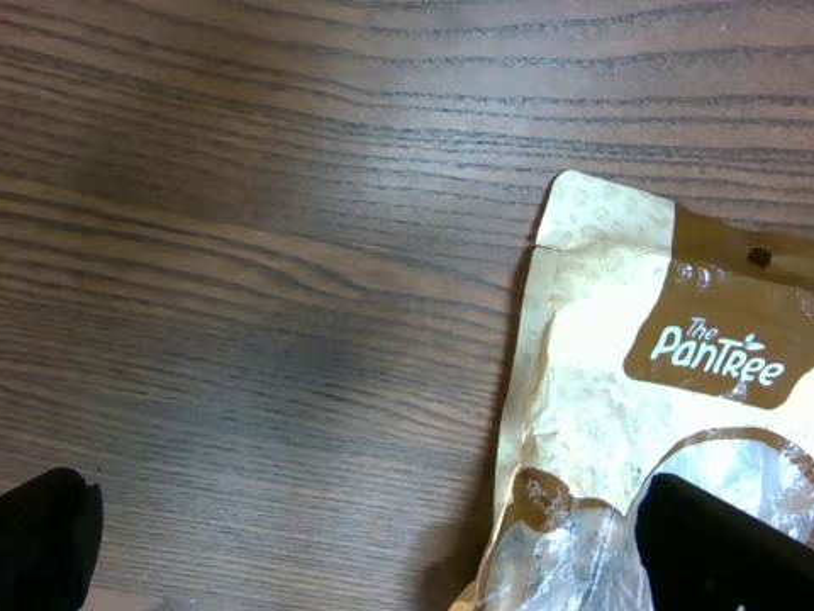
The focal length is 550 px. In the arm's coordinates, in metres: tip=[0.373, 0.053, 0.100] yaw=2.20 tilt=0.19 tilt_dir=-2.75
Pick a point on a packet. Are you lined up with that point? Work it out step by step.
Packet: pixel (704, 370)
Where the gripper would land: (337, 321)
Error right in the picture ≈ 0.130 m
Error up in the picture ≈ -0.015 m
Picture right, in the arm's axes = (cos(yaw), sin(yaw)) = (cos(2.20), sin(2.20)) = (-0.589, 0.808)
Picture up, in the arm's axes = (-sin(yaw), cos(yaw)) = (-0.808, -0.589)
Move = error right × picture right + error up × picture up = 0.130 × (-0.589, 0.808) + (-0.015) × (-0.808, -0.589) = (-0.064, 0.114) m
Goal = tip + move = (0.373, 0.053) + (-0.064, 0.114) = (0.309, 0.167) m
Distance to move = √((-0.064)² + 0.114²) = 0.131 m
Lined up (within 0.02 m)? 0.131 ≥ 0.02, so no
